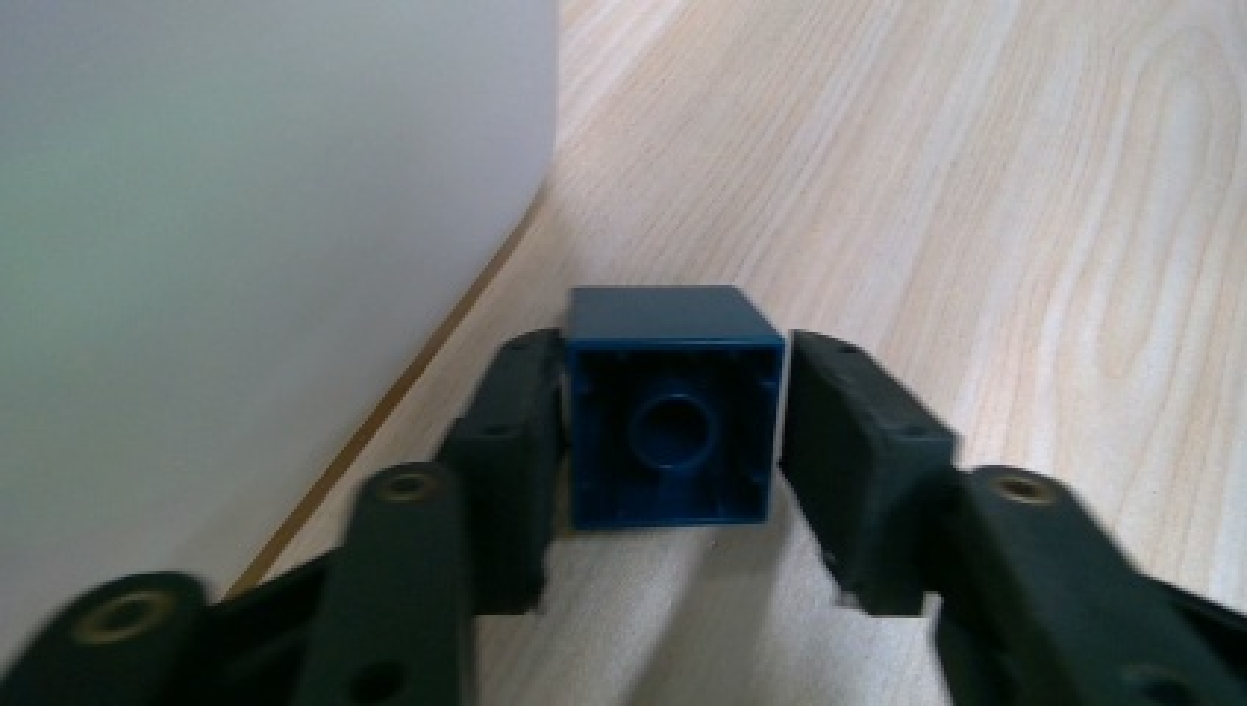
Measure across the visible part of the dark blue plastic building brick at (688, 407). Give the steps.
Actual size: about 2.8 cm
Edges: (572, 407), (774, 407)
Size in pixels = 774 - 572 = 202 px
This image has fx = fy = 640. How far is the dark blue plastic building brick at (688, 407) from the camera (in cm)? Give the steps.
Distance from the camera = focal length * actual size / size in pixels = 640 * 2.8 / 202 = 8.9 cm
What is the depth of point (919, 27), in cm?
17.2
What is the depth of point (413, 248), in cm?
8.7
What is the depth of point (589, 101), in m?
0.15
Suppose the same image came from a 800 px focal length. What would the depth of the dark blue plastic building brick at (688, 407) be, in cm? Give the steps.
Distance from the camera = focal length * actual size / size in pixels = 800 * 2.8 / 202 = 11.1 cm
